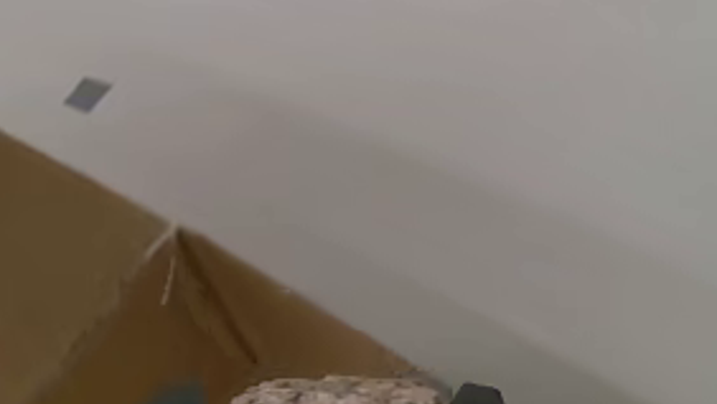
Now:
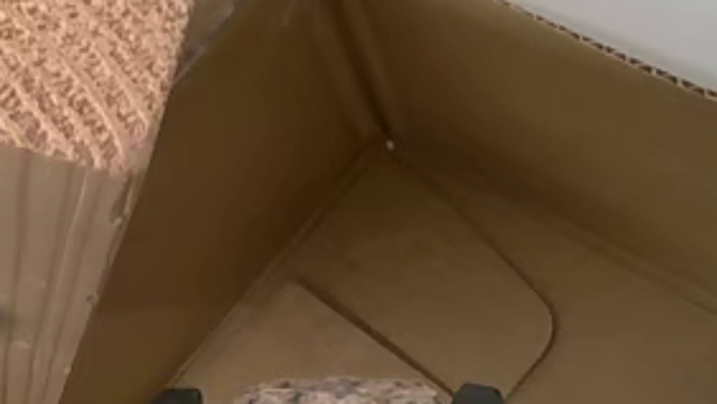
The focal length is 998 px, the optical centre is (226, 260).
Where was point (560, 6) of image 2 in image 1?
[393, 258]
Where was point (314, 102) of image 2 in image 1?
[188, 349]
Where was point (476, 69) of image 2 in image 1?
[307, 341]
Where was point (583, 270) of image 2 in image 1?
out of view
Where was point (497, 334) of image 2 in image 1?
out of view
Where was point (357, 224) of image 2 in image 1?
out of view
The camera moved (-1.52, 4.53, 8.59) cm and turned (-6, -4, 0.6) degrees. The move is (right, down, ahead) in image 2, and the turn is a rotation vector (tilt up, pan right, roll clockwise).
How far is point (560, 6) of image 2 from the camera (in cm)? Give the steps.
Same point in image 1: (393, 258)
Lens distortion: small
Corrected for the turn = (393, 258) rotated by (6, 4, -0.6) degrees = (466, 150)
Disparity in y = 150 - 6 = 144 px
Pixels from centre = 150 - 260 = -110 px
Depth = (focal length * move down - pixels from centre * move ahead) / disparity = (998 * 4.53 - (-110) * 8.59) / 144 = (4520.94 - (-944.9)) / 144 = 5465.84 / 144 = 38.0 cm
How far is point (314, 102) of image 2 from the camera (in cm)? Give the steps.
Same point in image 1: (188, 349)
Lens distortion: small
Corrected for the turn = (188, 349) rotated by (6, 4, -0.6) degrees = (258, 244)
Disparity in y = 244 - 102 = 142 px
Pixels from centre = 244 - 260 = -16 px
Depth = (focal length * move down - pixels from centre * move ahead) / disparity = (998 * 4.53 - (-16) * 8.59) / 142 = (4520.94 - (-137.44)) / 142 = 4658.38 / 142 = 32.8 cm
